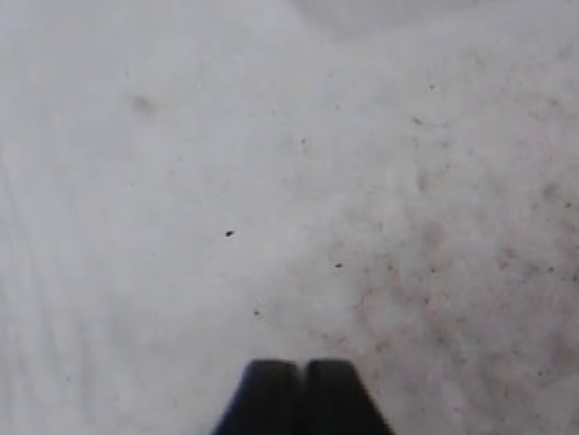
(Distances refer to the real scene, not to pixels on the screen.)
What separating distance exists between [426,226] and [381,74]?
0.187 feet

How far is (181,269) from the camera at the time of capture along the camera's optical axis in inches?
11.10

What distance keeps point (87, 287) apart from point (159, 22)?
0.319 feet

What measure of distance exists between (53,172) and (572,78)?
0.183 metres

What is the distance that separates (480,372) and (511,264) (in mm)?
37

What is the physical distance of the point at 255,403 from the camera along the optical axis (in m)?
0.102

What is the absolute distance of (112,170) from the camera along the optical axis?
290 mm

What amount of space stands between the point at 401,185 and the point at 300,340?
6.3cm

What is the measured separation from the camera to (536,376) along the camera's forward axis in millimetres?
281

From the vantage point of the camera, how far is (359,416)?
0.099 m

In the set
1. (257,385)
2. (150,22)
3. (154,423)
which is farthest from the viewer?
(150,22)

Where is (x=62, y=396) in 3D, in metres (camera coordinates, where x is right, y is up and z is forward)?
(-0.067, -0.053, 0.267)

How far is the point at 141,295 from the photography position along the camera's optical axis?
278 mm

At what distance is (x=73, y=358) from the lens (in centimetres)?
27.1

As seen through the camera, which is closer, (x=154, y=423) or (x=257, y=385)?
(x=257, y=385)

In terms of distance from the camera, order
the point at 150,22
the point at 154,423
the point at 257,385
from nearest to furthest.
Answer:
1. the point at 257,385
2. the point at 154,423
3. the point at 150,22

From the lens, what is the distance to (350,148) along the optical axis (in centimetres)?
30.0

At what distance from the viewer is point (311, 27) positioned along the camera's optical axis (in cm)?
31.4

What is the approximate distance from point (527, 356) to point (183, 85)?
5.64 inches

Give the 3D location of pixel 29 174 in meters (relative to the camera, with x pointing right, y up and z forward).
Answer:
(-0.084, 0.014, 0.288)

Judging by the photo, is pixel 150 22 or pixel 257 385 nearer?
pixel 257 385

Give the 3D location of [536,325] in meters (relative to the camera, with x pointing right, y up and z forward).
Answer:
(0.078, -0.034, 0.286)
